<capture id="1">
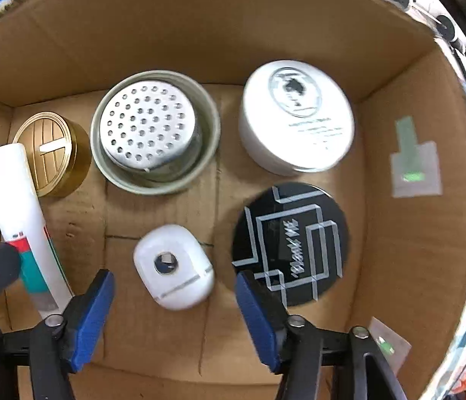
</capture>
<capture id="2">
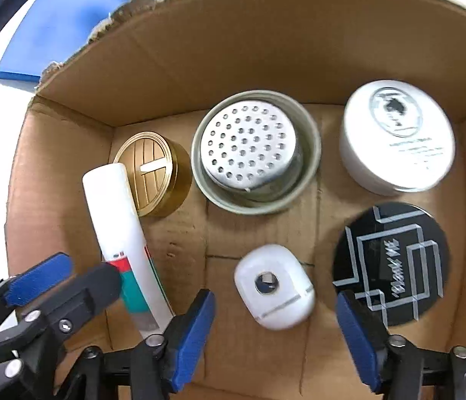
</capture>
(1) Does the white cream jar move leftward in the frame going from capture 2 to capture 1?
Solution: yes
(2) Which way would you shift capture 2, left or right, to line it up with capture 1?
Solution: left
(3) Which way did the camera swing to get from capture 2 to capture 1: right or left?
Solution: right
